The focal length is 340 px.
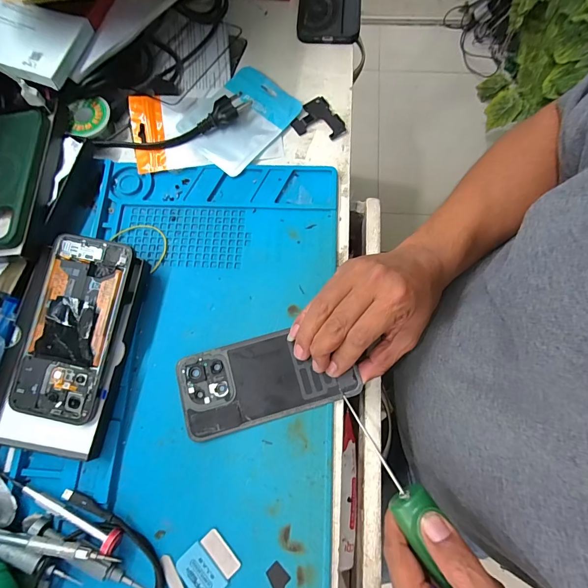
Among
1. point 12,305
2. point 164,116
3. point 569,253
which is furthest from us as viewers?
point 164,116

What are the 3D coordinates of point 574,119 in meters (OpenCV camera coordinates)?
(0.231, -0.143, 0.278)

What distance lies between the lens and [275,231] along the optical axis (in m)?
0.349

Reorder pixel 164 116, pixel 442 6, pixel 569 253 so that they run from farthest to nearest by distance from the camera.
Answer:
1. pixel 442 6
2. pixel 164 116
3. pixel 569 253

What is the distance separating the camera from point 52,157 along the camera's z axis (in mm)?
343

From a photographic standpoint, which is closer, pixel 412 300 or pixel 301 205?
pixel 412 300

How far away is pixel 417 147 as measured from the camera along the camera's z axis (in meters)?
1.318

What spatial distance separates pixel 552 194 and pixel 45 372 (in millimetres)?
443

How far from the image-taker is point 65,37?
335mm

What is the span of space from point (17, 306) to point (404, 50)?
1590 millimetres

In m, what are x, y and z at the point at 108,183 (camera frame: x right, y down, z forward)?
(-0.201, -0.119, 0.367)

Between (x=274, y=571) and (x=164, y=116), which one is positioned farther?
(x=164, y=116)

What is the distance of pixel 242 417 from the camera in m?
0.300

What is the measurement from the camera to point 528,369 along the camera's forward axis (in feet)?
0.760

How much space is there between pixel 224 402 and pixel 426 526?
0.597 feet

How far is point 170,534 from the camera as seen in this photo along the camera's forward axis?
0.281 meters

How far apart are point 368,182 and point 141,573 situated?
1.134 m

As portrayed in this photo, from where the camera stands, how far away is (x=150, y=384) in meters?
0.312

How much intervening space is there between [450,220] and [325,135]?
0.162 metres

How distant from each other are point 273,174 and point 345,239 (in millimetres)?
105

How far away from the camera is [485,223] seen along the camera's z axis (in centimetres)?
33.1

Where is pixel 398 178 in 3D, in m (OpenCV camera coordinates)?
(0.417, -0.463, 1.354)

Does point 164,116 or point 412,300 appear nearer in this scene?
point 412,300
